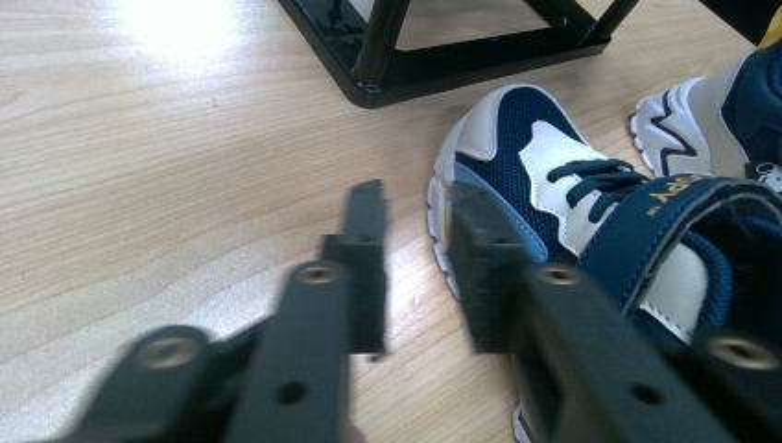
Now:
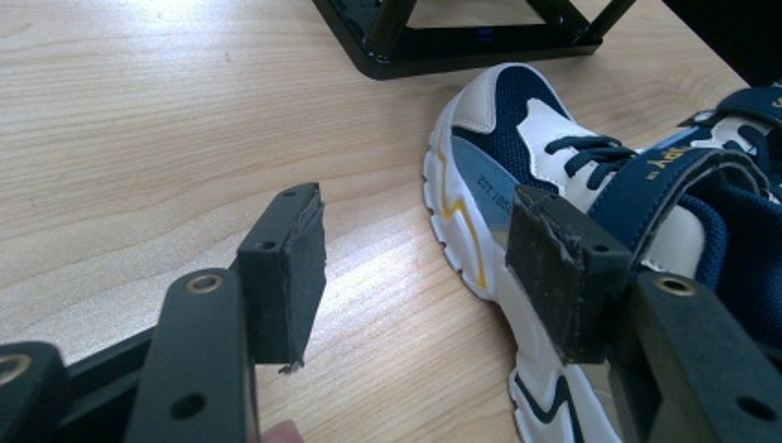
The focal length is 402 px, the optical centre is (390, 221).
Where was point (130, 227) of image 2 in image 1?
[118, 292]
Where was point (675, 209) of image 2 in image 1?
[678, 248]
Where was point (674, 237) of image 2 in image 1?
[675, 279]
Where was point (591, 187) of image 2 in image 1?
[592, 219]
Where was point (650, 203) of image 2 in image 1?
[648, 243]
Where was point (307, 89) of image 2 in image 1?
[296, 127]
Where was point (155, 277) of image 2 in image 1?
hidden
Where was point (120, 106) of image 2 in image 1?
[109, 166]
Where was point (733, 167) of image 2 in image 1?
[747, 198]
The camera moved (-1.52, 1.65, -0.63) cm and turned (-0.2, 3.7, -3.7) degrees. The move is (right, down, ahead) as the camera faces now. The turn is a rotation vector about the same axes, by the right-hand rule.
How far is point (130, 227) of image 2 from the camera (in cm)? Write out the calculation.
Same point in image 1: (118, 292)
Lens distortion: small
Without the rotation = (118, 292) rotated by (0.2, -3.7, 3.7) degrees = (74, 275)
Disparity in x = 74 - 130 = -56 px
Pixels from centre = 74 - 390 = -316 px
Depth = (focal length × move right - pixels from centre × move ahead) / disparity = (402 × (-1.52) - (-316) × (-0.63)) / (-56) = (-611.04 - 199.08) / (-56) = -810.12 / (-56) = 14.5 cm
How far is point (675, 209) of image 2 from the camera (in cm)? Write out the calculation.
Same point in image 1: (678, 248)
Lens distortion: small
Without the rotation = (678, 248) rotated by (0.2, -3.7, 3.7) degrees = (638, 262)
Disparity in y = 262 - 209 = 53 px
Pixels from centre = 262 - 221 = 41 px
Depth = (focal length × move down - pixels from centre × move ahead) / disparity = (402 × 1.65 - 41 × (-0.63)) / 53 = (663.3 - (-25.83)) / 53 = 689.13 / 53 = 13.0 cm
